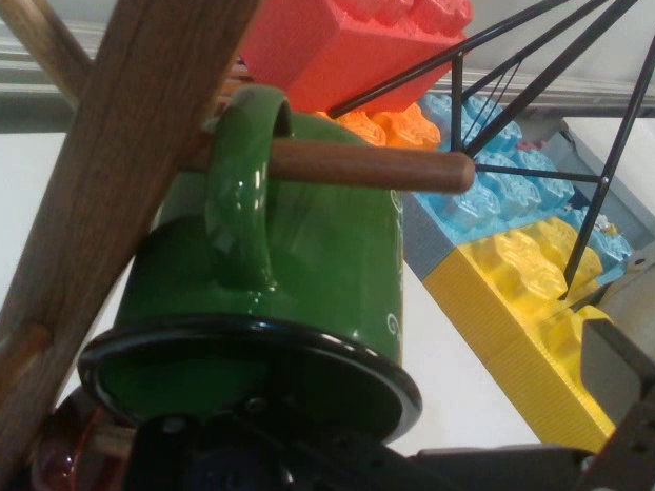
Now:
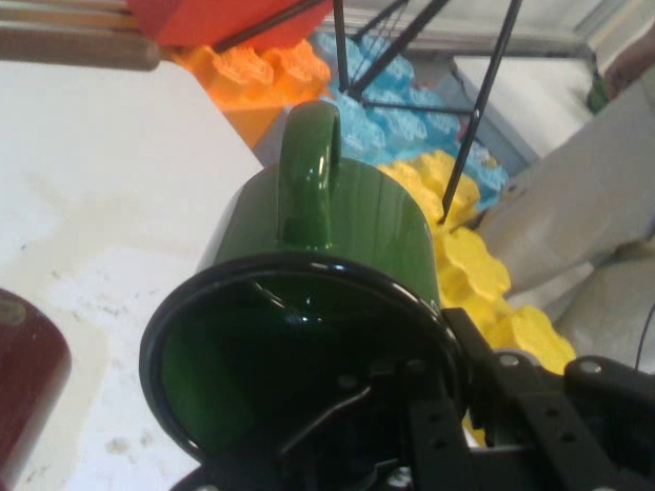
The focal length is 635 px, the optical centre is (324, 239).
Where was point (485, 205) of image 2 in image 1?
[608, 279]
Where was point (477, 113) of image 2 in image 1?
[606, 178]
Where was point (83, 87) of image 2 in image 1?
hidden
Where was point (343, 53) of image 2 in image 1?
[459, 115]
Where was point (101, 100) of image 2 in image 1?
hidden
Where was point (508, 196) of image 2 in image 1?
[633, 269]
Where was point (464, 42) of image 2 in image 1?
[570, 100]
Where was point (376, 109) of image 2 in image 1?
[488, 173]
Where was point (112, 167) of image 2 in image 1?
hidden
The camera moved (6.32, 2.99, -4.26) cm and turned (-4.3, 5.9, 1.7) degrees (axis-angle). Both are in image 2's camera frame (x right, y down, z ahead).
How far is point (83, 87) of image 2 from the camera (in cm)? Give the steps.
Match in image 1: hidden, so can't triangulate
Estimated depth: about 60.7 cm
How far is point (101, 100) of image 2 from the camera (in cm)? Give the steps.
Match in image 1: hidden, so can't triangulate
Estimated depth: about 61.1 cm
